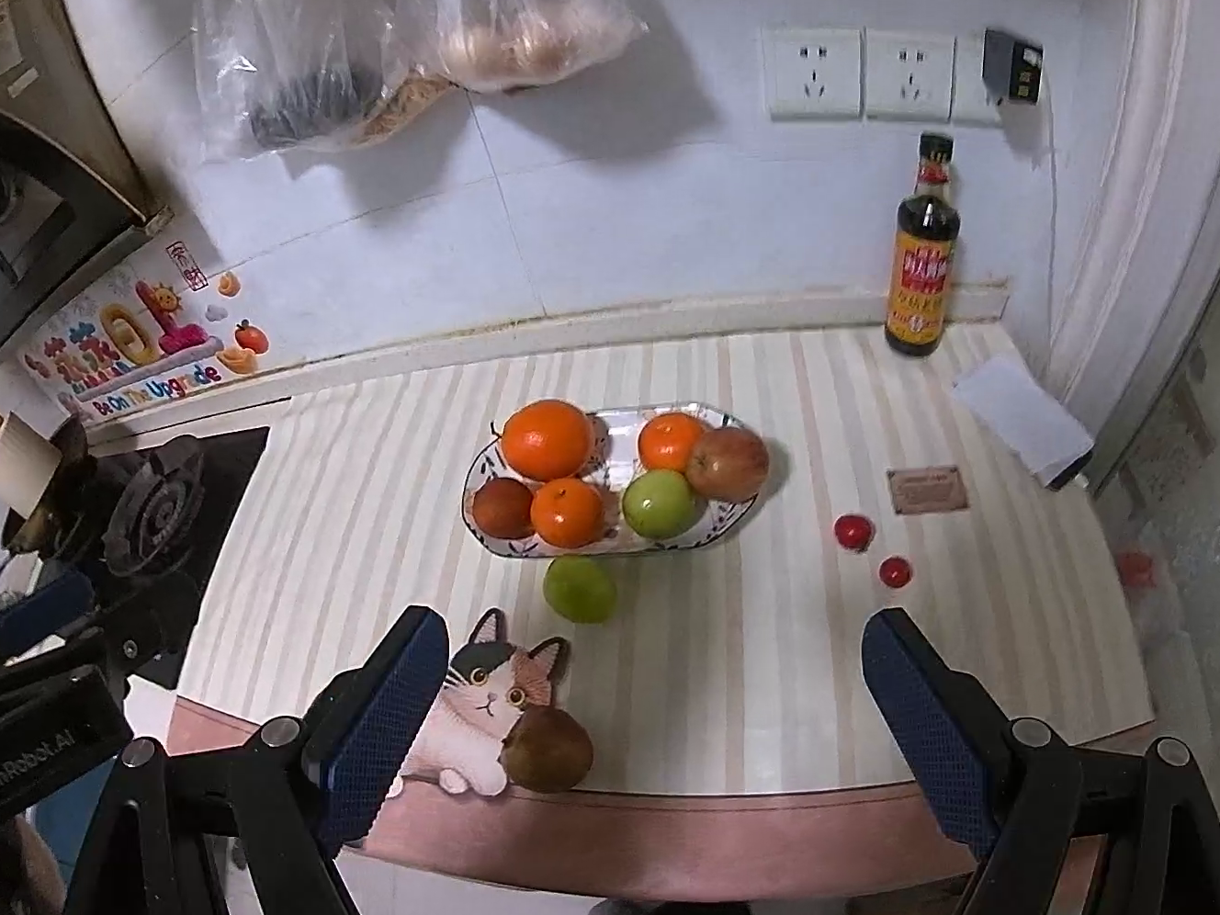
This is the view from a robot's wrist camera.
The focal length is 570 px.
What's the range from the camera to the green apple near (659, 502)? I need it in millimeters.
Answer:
About 441 mm.
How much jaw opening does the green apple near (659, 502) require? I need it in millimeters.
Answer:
About 57 mm.
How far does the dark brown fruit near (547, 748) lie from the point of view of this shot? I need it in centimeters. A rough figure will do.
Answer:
About 34 cm.
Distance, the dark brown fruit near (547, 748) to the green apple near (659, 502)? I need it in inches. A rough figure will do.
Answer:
About 8 in.
